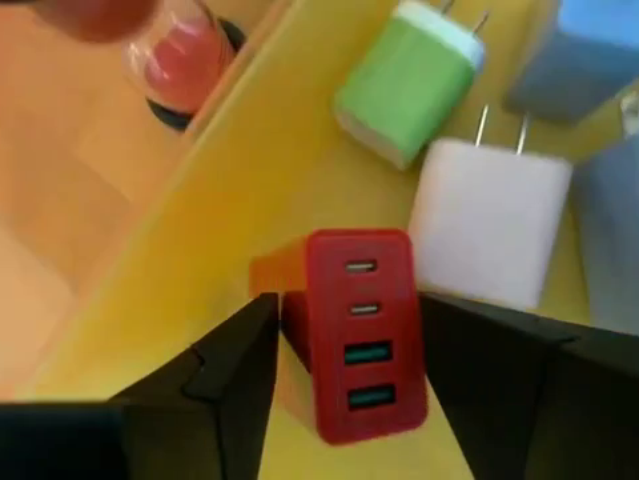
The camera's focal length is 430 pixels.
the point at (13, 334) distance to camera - 18.6 centimeters
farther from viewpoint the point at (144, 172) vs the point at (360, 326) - the point at (144, 172)
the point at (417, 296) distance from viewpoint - 9.9 centimeters
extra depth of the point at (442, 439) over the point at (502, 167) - 2.7 centimeters
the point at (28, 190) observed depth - 18.7 centimeters
